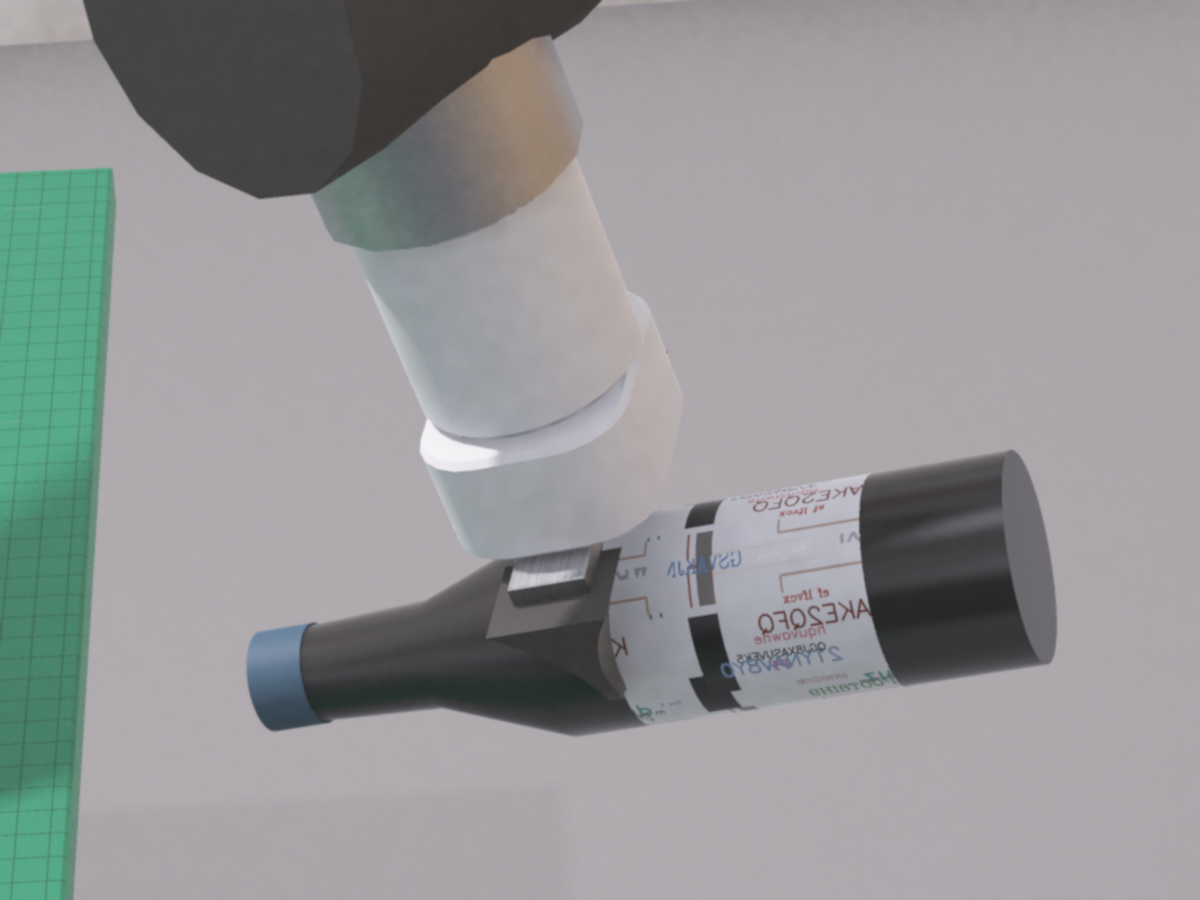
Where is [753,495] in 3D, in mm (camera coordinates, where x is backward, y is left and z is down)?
(-959, -43, 13)

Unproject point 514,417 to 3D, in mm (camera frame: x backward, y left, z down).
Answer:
(-899, 22, -9)

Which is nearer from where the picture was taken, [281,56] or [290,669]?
[281,56]

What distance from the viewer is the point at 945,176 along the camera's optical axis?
3.360 meters

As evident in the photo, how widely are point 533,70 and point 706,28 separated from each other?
9.033ft

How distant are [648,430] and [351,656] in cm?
12.8

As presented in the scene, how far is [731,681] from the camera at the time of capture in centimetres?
94.5

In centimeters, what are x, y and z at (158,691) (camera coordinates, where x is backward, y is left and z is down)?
(-275.6, 35.6, 19.5)

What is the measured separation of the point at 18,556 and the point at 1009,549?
2.519ft

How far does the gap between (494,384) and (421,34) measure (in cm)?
11.6

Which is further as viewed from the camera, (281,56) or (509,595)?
(509,595)

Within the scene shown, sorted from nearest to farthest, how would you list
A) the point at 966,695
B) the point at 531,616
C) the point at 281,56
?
the point at 281,56
the point at 531,616
the point at 966,695

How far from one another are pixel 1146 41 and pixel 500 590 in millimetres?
2748

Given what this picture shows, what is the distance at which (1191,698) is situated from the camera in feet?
9.012

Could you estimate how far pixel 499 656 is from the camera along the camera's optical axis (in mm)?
961

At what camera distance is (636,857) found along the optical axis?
260.4 centimetres

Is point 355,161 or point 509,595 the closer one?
point 355,161

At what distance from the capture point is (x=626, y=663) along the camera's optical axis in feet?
3.109

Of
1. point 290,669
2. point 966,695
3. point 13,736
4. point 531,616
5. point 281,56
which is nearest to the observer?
point 281,56

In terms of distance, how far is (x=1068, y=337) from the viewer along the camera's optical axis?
3143 mm

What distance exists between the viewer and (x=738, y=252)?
10.679 ft

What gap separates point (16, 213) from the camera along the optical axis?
1812 mm

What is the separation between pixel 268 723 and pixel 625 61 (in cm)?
258.1
